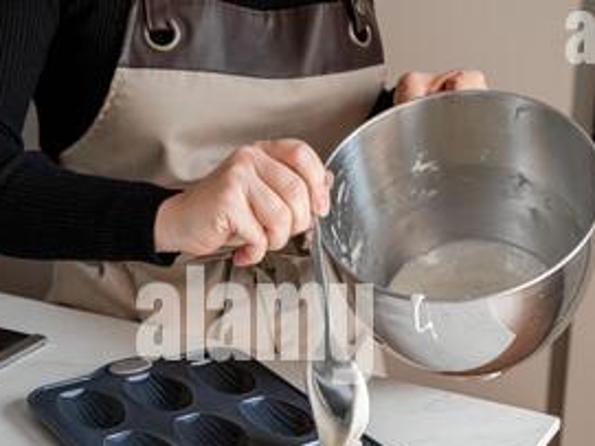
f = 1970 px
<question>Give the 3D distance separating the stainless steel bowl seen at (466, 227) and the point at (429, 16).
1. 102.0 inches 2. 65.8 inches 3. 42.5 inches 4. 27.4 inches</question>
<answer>4</answer>
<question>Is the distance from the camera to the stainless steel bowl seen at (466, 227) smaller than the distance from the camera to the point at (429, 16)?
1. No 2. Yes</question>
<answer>2</answer>
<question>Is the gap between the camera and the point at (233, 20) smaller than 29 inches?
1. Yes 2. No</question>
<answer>2</answer>
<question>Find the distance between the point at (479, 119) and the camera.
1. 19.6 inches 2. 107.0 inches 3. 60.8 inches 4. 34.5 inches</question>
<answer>3</answer>
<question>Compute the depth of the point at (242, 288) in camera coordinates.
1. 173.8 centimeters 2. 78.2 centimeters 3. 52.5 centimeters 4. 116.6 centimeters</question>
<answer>1</answer>
